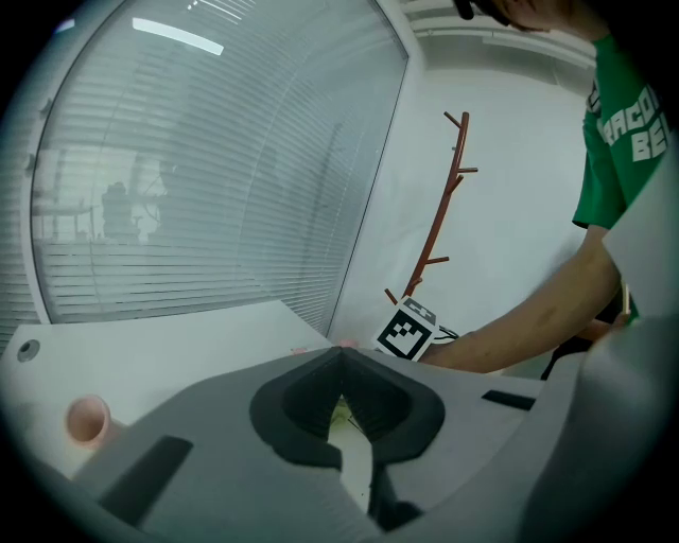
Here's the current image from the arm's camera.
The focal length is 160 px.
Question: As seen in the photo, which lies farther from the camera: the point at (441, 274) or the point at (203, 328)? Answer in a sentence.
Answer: Given the point at (441, 274) and the point at (203, 328), the farther one from the lens is the point at (441, 274).

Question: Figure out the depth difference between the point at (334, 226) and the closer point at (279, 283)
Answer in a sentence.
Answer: The depth gap between the point at (279, 283) and the farther point at (334, 226) is 11.8cm.

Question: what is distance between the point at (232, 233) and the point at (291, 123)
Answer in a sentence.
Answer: Measured in 3D, the distance from the point at (232, 233) to the point at (291, 123) is 35.5cm.

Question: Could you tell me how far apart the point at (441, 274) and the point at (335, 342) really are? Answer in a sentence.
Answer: The segment joining the point at (441, 274) and the point at (335, 342) has a length of 72.9cm.

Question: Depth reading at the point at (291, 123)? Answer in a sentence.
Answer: The photo places the point at (291, 123) at a depth of 35.5cm.

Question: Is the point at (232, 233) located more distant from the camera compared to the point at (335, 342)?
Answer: No.

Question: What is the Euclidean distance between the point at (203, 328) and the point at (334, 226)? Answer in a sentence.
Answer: The point at (203, 328) and the point at (334, 226) are 56.9cm apart.

